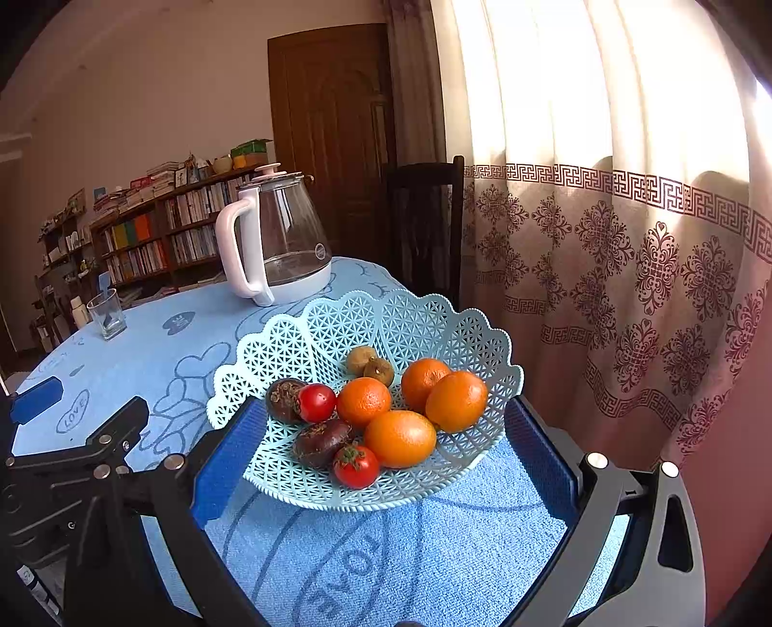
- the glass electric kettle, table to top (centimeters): 17.3
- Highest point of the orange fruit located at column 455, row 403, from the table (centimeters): 4.7
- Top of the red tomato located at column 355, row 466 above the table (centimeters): 3.3
